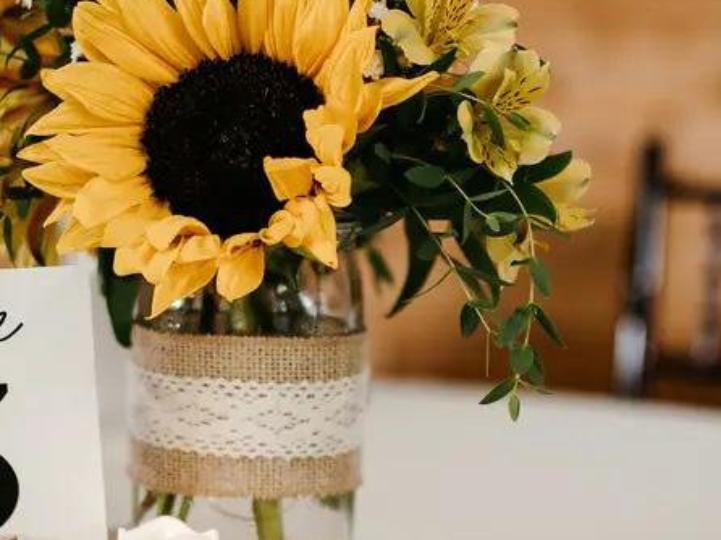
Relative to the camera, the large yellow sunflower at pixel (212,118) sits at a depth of 90.8 cm.
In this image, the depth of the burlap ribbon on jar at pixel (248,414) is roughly 94.3 cm.
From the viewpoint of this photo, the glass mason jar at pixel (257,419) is 94.2 cm away.
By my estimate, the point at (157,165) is 91.0 cm from the camera.
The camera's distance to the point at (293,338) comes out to 94.7 cm.
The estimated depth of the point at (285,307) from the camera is 96.6 cm.
